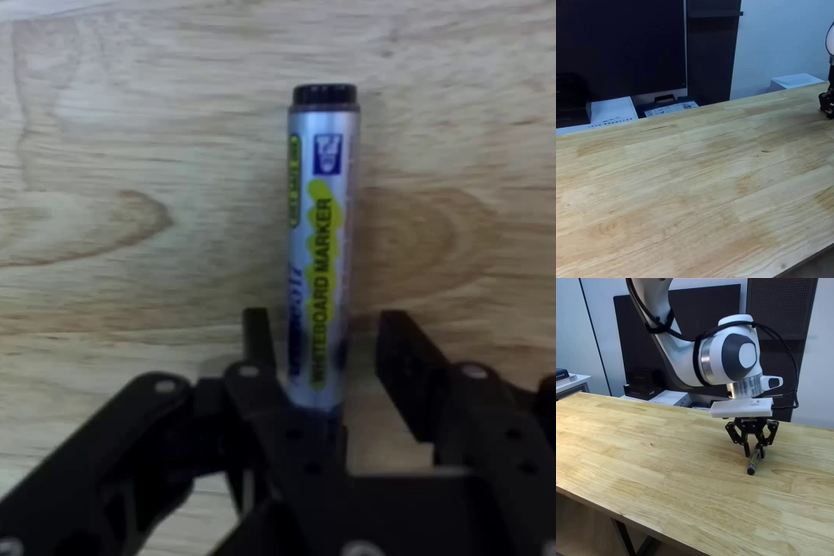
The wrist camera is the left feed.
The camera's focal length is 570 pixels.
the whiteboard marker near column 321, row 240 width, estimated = 1.7 cm
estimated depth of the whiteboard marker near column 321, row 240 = 14.8 cm
